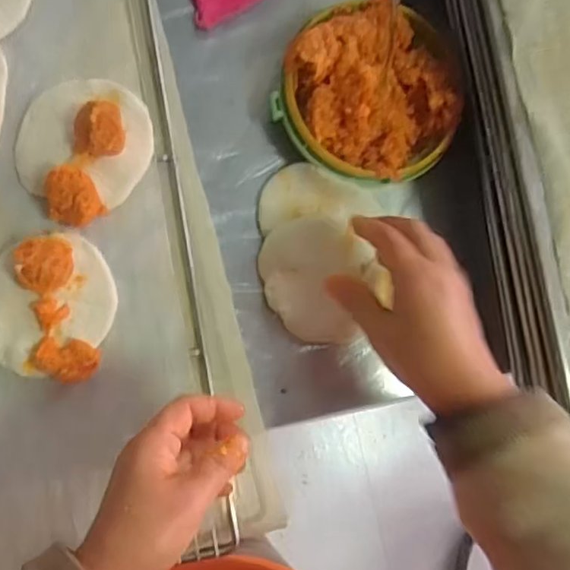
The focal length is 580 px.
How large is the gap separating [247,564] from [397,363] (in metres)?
0.408

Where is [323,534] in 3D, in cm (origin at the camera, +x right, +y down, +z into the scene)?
(7.8, 53.6, 120.6)

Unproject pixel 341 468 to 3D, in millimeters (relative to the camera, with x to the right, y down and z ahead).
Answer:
(116, 396, 1224)

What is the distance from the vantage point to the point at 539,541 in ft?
0.989

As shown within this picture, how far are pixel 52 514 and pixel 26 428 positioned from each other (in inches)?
2.45

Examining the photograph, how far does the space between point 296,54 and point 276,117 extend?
0.045m

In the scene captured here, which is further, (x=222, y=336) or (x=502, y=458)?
(x=222, y=336)

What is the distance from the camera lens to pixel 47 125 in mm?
418

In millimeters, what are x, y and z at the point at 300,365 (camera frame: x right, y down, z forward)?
(10, 65, 454)

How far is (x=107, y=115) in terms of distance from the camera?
39.4cm

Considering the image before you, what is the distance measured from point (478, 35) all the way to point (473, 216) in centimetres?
13.8

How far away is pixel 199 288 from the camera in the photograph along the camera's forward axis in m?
0.434

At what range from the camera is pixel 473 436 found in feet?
1.060

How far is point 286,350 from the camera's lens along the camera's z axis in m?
0.447

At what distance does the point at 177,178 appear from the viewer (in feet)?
1.447

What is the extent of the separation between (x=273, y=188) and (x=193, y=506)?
266 mm

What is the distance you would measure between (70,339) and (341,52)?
285 mm

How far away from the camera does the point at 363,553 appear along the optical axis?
3.979 feet

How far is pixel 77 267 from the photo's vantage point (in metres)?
0.404
